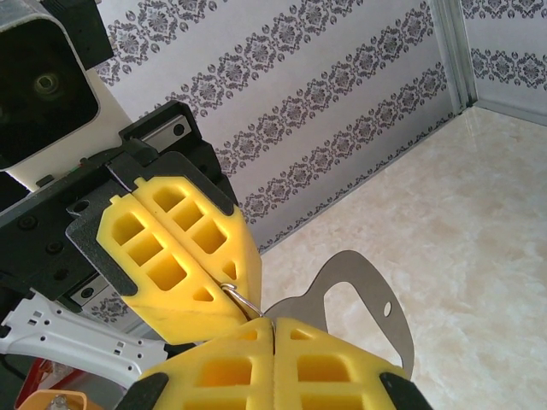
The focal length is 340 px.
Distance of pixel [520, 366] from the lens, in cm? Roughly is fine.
38 centimeters
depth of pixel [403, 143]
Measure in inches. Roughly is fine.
32 inches
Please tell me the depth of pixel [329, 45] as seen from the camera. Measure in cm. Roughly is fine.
65 centimeters
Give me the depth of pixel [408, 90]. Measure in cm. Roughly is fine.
75 centimeters
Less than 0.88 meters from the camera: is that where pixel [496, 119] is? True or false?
true
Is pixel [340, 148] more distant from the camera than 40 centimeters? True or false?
true
